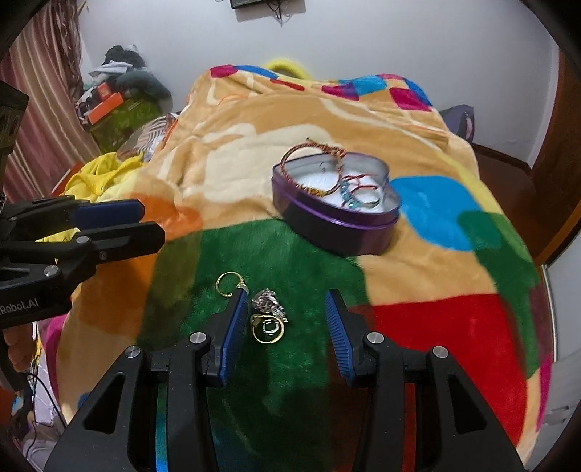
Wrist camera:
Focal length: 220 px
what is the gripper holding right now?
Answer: nothing, its fingers look empty
camera to the colourful fleece blanket at pixel (x=291, y=116) distance pls
Give it in mm.
Answer: 285 millimetres
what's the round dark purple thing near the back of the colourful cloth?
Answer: a bowl with bracelets in it
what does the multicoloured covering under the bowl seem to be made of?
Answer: it looks like soft fabric, maybe fleece.
Which is nearer to us in this shot, the spot at (x=243, y=254) or the spot at (x=387, y=331)?
Answer: the spot at (x=387, y=331)
What distance separates the spot at pixel (x=336, y=225) from the camera, in mm?
Answer: 132 millimetres
Report the depth value at the spot at (x=390, y=78). Give it in mm.
Answer: 497 millimetres
